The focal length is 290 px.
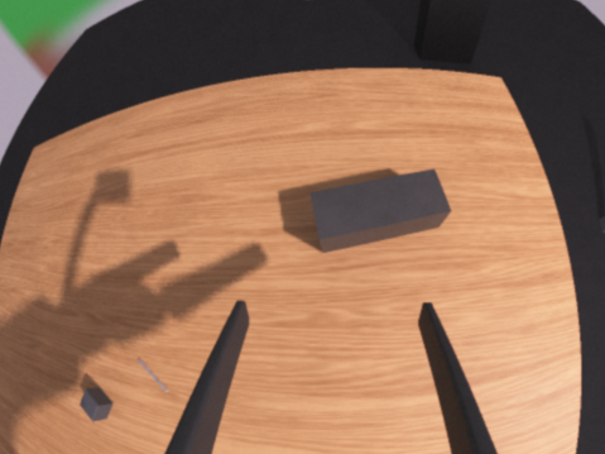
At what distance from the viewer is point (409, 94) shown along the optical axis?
29.4cm

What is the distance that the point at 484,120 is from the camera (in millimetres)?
268

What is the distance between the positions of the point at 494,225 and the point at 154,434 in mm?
383

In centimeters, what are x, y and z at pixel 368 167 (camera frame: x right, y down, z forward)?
(6.2, -5.7, 26.5)

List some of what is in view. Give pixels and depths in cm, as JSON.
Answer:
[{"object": "block", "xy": [379, 209], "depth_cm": 21.0}]

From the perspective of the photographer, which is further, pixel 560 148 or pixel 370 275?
pixel 560 148

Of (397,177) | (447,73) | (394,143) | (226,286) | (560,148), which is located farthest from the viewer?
(560,148)

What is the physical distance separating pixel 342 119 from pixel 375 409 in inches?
11.00

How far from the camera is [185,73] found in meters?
1.870

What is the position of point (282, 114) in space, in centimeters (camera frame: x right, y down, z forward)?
(-2.4, -12.7, 30.7)

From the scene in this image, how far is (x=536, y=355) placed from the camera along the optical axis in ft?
0.571

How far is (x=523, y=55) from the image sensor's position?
1.531 m

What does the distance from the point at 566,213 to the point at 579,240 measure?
0.555 ft

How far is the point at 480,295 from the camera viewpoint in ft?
0.673

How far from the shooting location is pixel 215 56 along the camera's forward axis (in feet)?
6.209

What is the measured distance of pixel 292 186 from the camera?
26.9cm

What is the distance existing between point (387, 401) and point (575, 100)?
255.8 centimetres

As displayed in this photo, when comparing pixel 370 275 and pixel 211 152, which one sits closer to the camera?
pixel 370 275
